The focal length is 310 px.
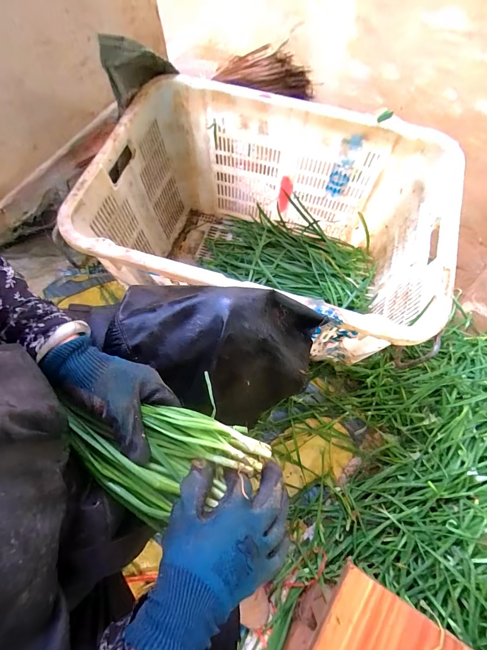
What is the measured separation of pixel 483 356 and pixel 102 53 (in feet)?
3.652

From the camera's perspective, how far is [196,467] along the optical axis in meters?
0.299

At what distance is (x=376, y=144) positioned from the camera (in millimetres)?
692

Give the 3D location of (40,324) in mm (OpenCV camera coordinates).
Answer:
(-190, 0, 284)

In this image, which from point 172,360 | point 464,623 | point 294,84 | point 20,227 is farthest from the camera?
point 294,84

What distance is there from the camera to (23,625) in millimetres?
199

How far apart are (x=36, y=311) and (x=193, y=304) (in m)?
0.167

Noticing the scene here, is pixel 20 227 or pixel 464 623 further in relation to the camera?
pixel 20 227

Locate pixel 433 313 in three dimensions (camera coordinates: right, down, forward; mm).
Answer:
(305, -18, 493)

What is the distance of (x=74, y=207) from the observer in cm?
58.0

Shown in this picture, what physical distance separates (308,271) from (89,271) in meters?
0.535

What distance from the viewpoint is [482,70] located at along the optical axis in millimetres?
1345

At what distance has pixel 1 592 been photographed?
178mm

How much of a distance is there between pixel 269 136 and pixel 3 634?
91.0cm

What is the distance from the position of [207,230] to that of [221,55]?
1.127 m

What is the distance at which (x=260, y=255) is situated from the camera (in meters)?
0.894

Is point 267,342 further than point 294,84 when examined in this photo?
No

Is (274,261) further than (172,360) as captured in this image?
Yes

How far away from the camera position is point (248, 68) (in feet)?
4.093

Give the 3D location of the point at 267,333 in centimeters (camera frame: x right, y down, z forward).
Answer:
(3.3, 1.2, 41.7)

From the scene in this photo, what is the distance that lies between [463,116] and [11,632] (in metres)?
1.778

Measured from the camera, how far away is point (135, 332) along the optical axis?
378 millimetres

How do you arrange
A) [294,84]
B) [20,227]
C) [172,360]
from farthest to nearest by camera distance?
[294,84] > [20,227] > [172,360]
